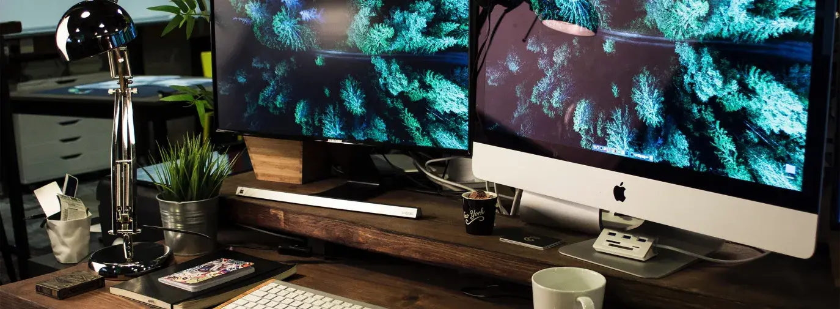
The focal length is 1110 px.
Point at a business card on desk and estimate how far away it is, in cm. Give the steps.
Position in the image: (530, 240)
Opposite edges: (500, 237), (562, 242)
Size in the image = √((562 - 500)² + (242 - 237)²) = 62 px
True size ≈ 9.2 cm
Depth = focal length × true size / size in the image = 1110 × 9.2 / 62 = 164.7 cm
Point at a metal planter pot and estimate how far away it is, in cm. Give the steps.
Position in the image: (190, 223)
Opposite edges: (157, 199), (215, 242)
Size in the image = √((215 - 157)² + (242 - 199)²) = 72 px
True size ≈ 12.2 cm
Depth = focal length × true size / size in the image = 1110 × 12.2 / 72 = 188.1 cm
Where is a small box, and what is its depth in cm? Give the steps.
Position in the image: (69, 284)
Opposite edges: (35, 290), (104, 279)
Size in the image = √((104 - 35)² + (290 - 279)²) = 70 px
True size ≈ 10.6 cm
Depth = focal length × true size / size in the image = 1110 × 10.6 / 70 = 168.1 cm
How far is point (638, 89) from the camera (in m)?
1.514
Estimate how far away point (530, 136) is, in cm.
166.4
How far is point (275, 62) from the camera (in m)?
1.950
